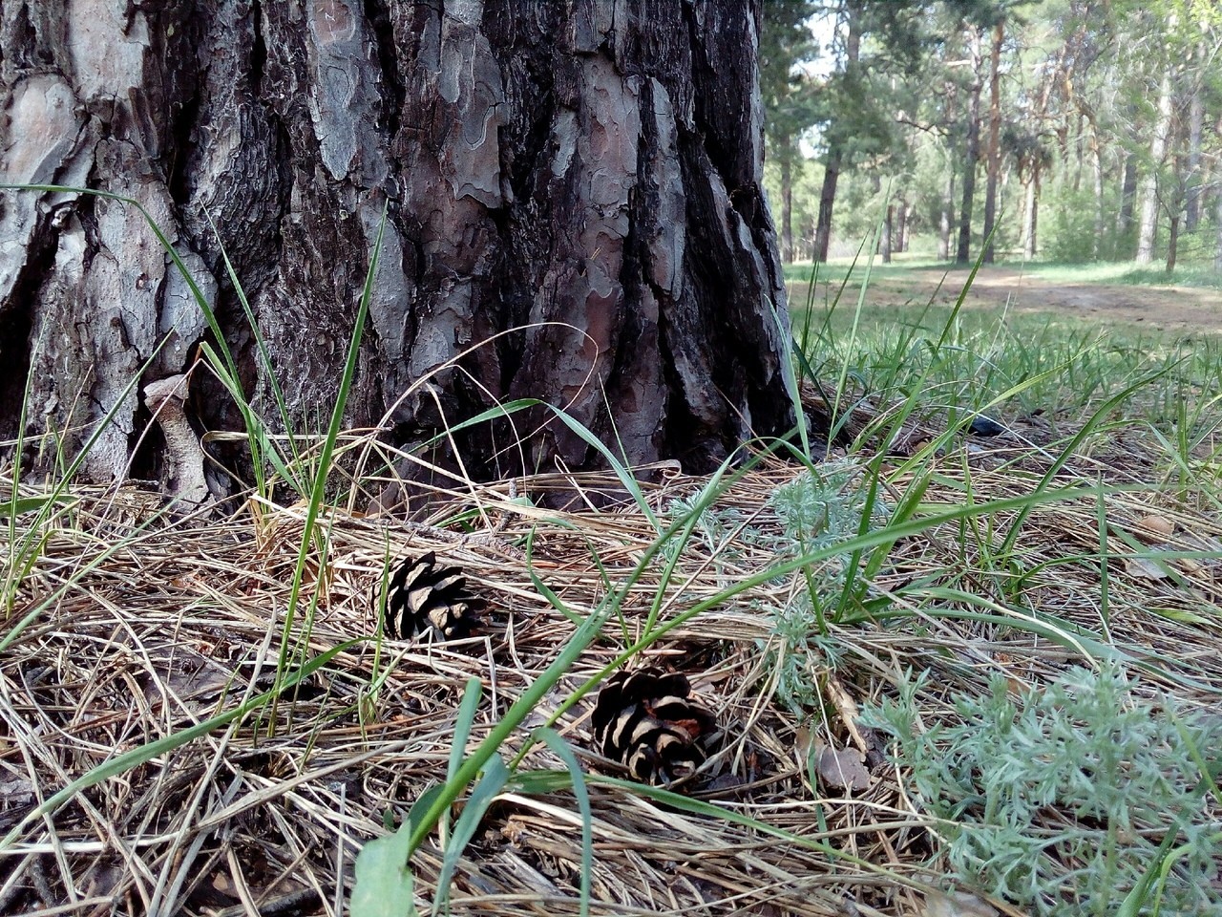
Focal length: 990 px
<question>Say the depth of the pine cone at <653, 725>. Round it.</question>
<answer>0.37 m</answer>
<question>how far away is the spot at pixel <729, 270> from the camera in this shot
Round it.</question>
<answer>0.44 m</answer>
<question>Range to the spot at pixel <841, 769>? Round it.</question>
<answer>0.37 m</answer>
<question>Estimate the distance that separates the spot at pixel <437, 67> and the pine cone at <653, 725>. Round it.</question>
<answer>0.28 m</answer>
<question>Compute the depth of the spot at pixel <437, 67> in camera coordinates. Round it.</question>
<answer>0.42 m</answer>
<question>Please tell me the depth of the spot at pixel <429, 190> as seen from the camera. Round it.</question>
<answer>0.42 m</answer>
